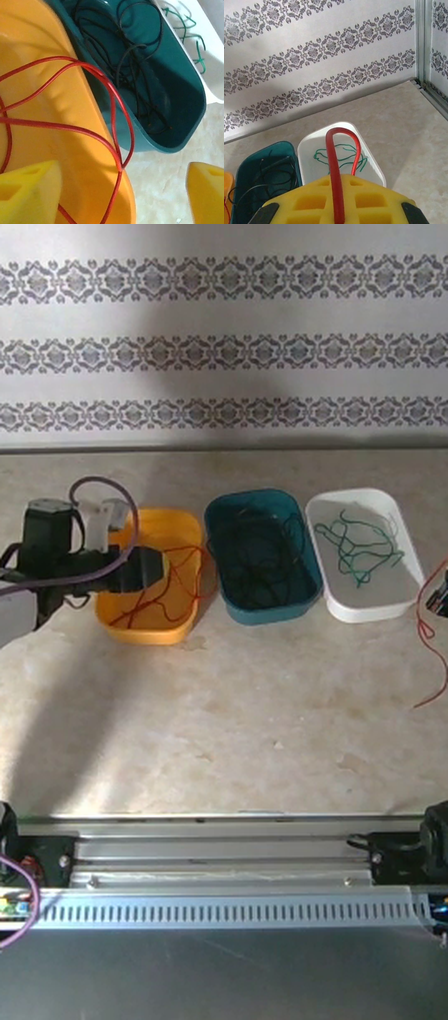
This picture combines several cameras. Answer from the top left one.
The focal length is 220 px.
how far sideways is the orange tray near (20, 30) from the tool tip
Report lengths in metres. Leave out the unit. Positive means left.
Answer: 0.103
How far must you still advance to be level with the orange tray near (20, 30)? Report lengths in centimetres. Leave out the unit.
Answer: 15.2
